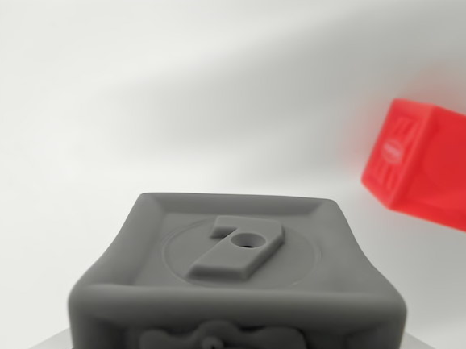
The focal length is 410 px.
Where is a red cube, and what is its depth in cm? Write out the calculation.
Position in the image: (431, 168)
Edges: (422, 218), (457, 113)
Apparent span = sqrt((457 - 422)^2 + (218 - 113)^2) = 111 px
Physical span: about 5.3 cm
Distance = focal length * physical span / apparent span = 410 * 5.3 / 111 = 19.6 cm
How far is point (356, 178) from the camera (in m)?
0.257
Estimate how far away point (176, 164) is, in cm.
25.5
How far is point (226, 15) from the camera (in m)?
0.230
